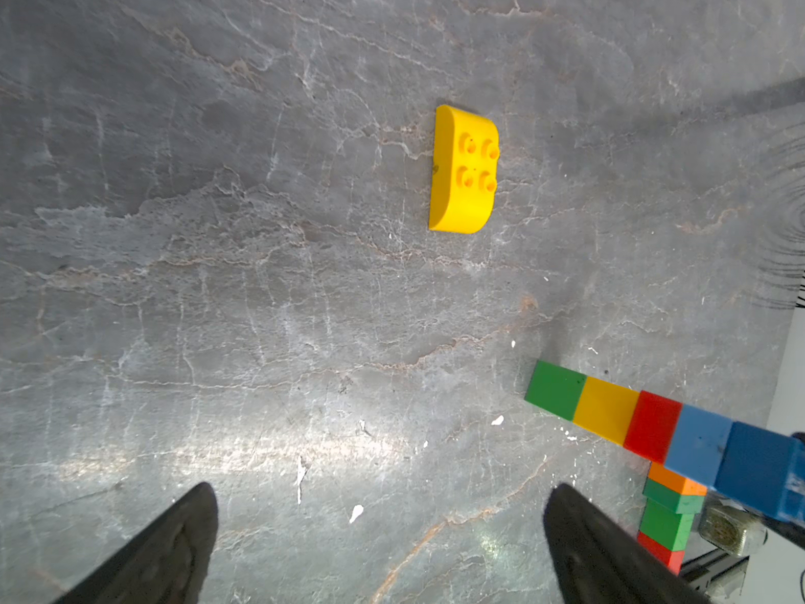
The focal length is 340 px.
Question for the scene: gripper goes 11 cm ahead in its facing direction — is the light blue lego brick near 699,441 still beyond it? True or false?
false

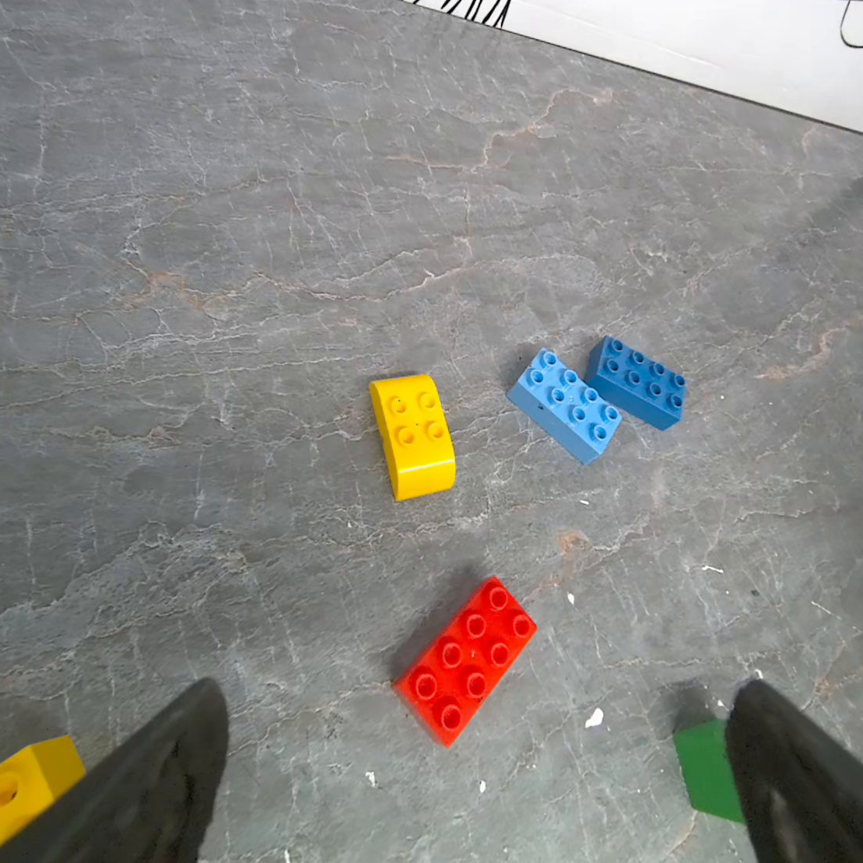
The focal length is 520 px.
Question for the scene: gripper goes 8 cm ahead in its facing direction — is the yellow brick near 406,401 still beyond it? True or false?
true

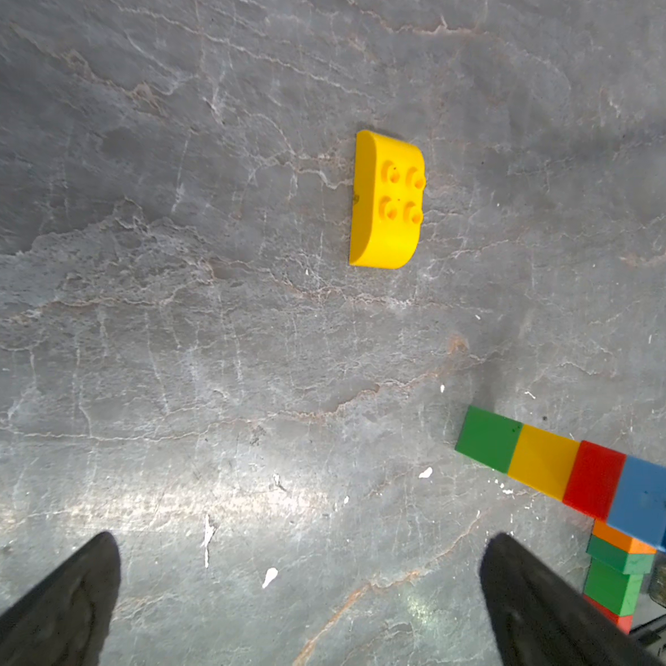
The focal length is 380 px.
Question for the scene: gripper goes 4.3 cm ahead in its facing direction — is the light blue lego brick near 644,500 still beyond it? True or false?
true

